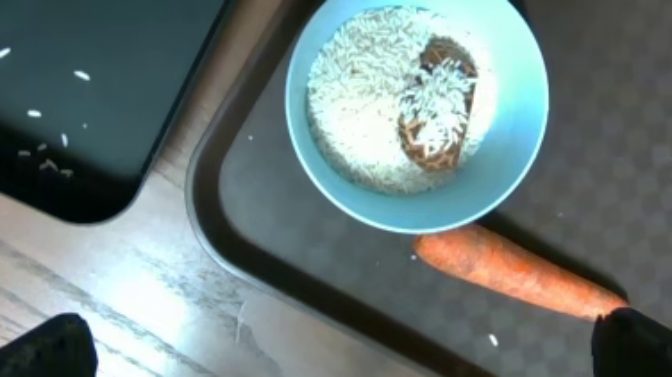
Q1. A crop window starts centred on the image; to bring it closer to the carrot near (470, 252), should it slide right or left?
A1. right

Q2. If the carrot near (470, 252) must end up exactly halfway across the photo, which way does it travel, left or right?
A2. left

